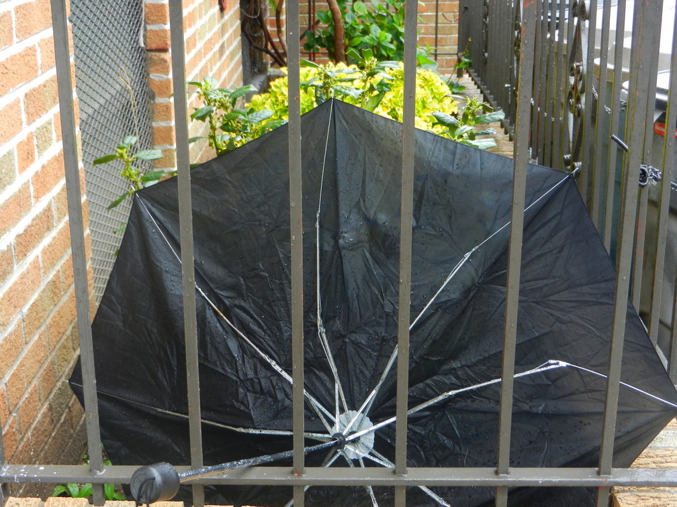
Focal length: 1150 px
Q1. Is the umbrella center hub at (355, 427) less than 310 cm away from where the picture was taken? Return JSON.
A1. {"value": true}

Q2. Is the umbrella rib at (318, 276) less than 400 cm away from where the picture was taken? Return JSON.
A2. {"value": true}

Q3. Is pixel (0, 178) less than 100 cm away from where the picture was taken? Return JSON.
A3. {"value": false}

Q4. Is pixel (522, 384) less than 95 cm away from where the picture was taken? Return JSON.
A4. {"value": false}

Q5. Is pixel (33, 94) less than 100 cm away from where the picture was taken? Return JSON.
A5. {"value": false}

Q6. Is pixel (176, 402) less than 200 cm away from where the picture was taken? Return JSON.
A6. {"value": true}

